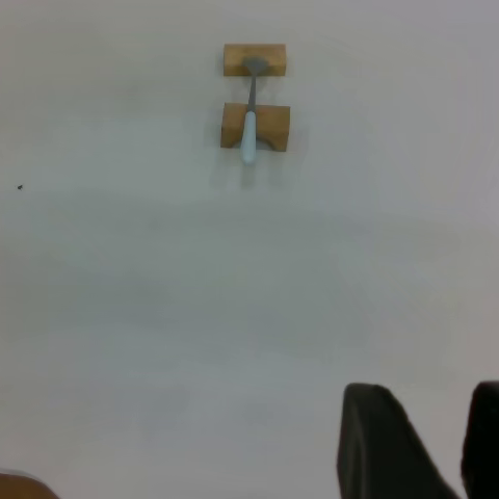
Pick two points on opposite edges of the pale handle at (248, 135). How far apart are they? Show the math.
Real span ≈ 4.8 cm
Opposite edges: (248, 112), (248, 163)
Span in the image = 163 − 112 = 51 px
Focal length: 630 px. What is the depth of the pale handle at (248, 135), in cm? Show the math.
Depth = focal length × real span ÷ span in the image = 630 × 4.8 ÷ 51 = 59.3 cm
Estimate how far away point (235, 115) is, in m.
0.582
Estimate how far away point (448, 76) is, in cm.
63.8
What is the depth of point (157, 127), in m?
0.609
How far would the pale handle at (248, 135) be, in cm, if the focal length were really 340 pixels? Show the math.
Depth = focal length × real span ÷ span in the image = 340 × 4.8 ÷ 51 = 32.0 cm
